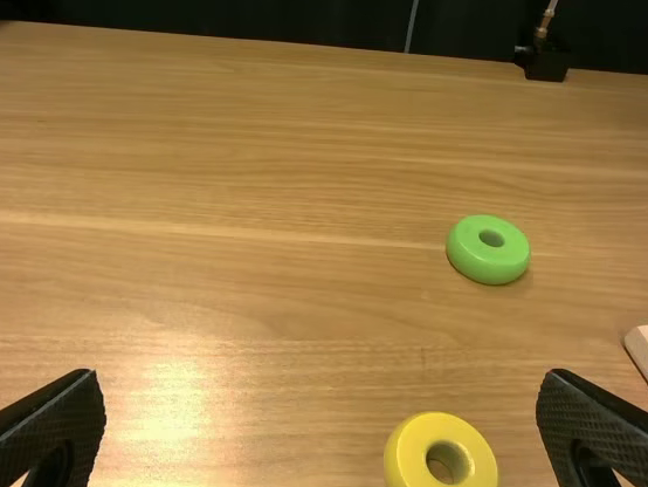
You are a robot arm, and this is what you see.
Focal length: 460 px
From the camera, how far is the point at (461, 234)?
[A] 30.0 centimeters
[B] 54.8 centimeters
[A]
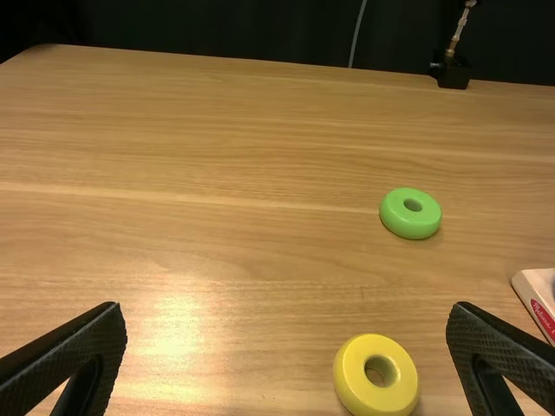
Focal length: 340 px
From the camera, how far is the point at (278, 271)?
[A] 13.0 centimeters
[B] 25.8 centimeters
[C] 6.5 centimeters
[B]
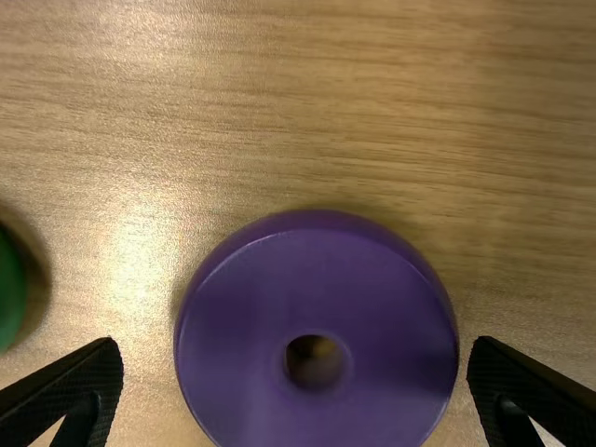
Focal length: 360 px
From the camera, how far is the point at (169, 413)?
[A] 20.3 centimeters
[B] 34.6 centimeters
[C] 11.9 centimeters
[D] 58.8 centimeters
[C]
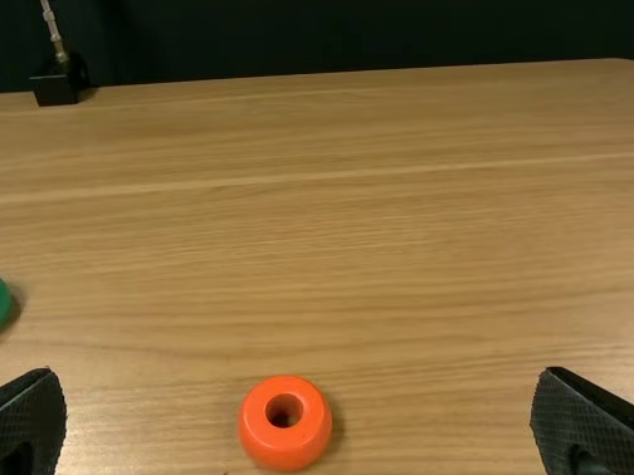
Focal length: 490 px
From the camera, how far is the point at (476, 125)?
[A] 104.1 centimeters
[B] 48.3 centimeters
[B]
